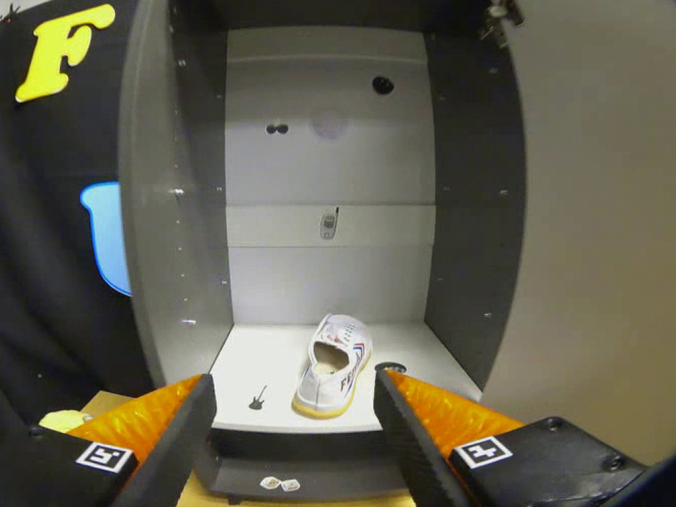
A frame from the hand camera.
I need to know which of the point at (266, 63) and the open shoe cabinet @ (167, 164) is farther from the camera.

the point at (266, 63)

What's the 3D distance the point at (430, 370) to the open shoe cabinet @ (167, 164)?

41.7 centimetres

Depth reading at the point at (430, 370)?

40.3 centimetres

Which is the more faraway one, the point at (409, 225) or the point at (187, 2)?

the point at (409, 225)

